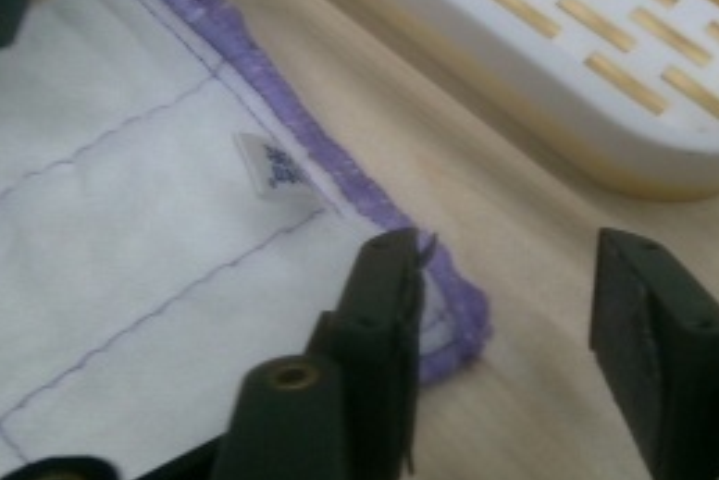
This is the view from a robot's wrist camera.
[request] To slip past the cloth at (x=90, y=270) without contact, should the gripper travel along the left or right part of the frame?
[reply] right
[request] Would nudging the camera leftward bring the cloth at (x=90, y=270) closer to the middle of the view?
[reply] yes
